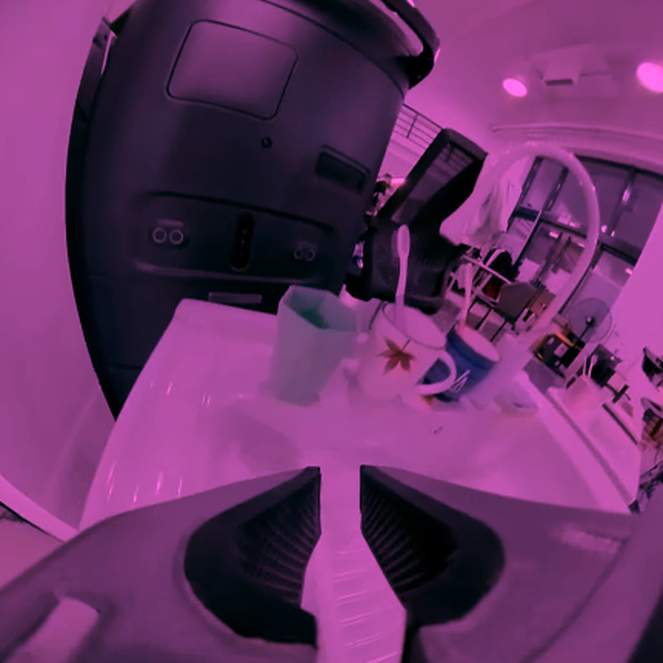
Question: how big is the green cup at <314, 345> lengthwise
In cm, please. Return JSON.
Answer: {"value_cm": 10.6}

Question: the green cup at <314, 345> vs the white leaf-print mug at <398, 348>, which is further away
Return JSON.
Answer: {"value": "white leaf-print mug"}

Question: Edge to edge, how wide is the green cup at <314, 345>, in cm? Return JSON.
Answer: {"value_cm": 6.1}

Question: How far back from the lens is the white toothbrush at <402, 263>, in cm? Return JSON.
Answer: {"value_cm": 24.1}

